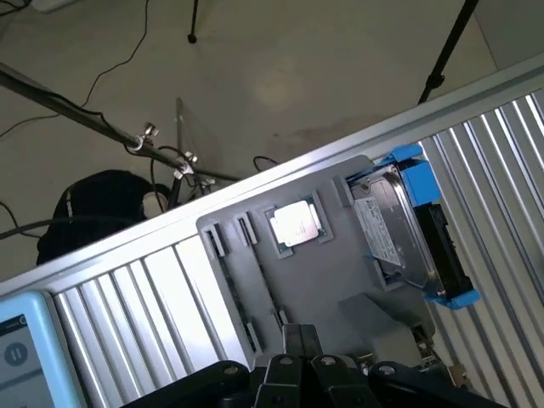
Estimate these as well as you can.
Query: Report the depth value at the square silver processor @ (297,225). (Unit: cm) Roughly is fine. Tell me briefly.
Result: Roughly 36 centimeters from the viewpoint.
Query: What is the distance between the camera and point (351,80), in cm? Roughly is fine. Tell me briefly.
Result: About 127 centimeters.
Query: quick check: the ribbed metal table @ (127,298) or the hard drive @ (393,234) closer to cam? Tell me briefly.
Result: The nearer one is the hard drive.
